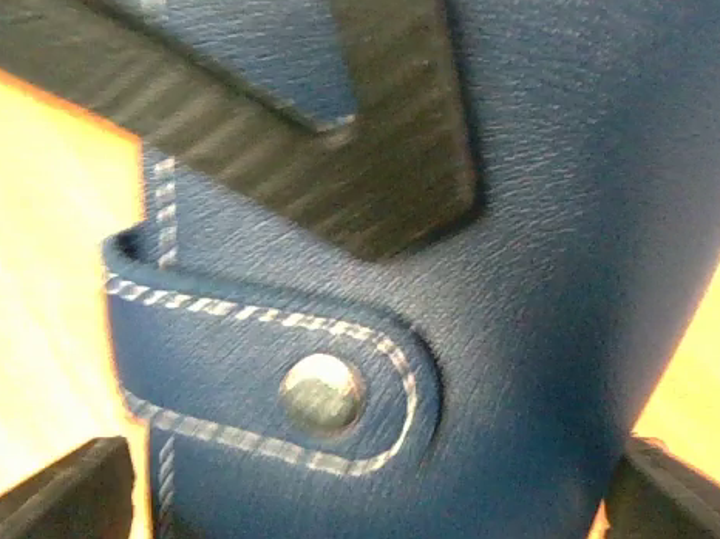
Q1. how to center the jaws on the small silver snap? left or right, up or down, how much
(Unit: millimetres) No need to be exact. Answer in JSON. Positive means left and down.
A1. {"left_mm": 5, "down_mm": -27}

